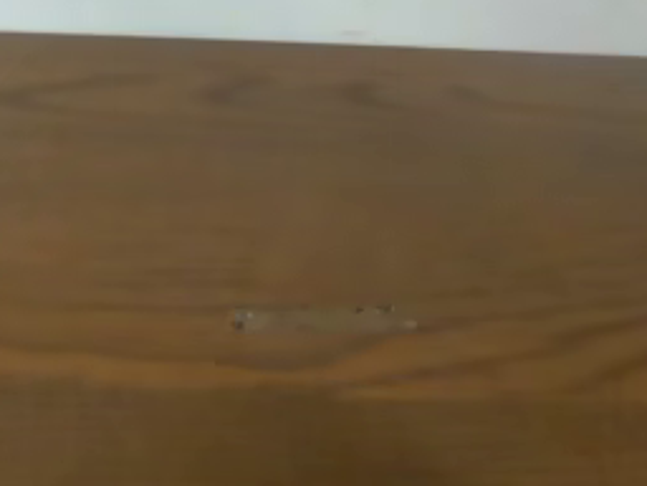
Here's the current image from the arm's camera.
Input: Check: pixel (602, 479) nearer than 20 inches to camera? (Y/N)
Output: Y
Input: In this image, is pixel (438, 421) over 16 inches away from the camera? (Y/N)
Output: N
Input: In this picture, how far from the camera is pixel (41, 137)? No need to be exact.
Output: 18 inches
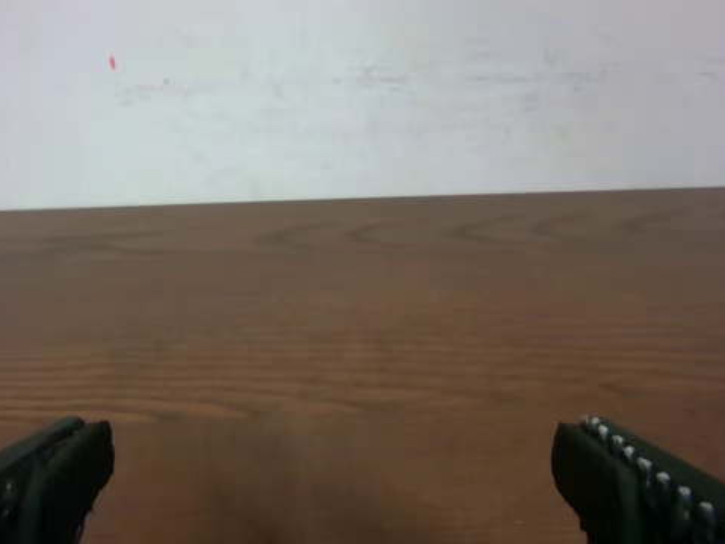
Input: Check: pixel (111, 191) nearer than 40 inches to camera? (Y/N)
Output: Y
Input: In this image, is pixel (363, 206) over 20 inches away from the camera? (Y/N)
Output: Y
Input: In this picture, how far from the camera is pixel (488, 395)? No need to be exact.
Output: 13 inches
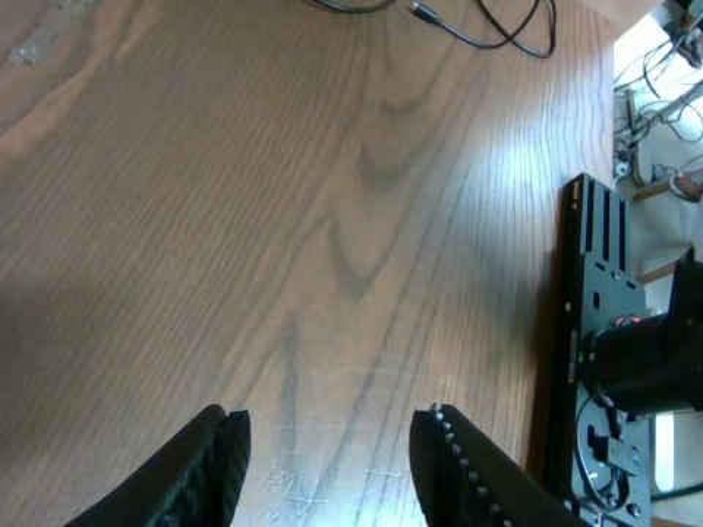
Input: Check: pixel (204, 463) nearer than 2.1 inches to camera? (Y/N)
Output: N
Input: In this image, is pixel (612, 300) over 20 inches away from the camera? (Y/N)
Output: N
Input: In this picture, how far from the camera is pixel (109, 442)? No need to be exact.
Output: 9 inches
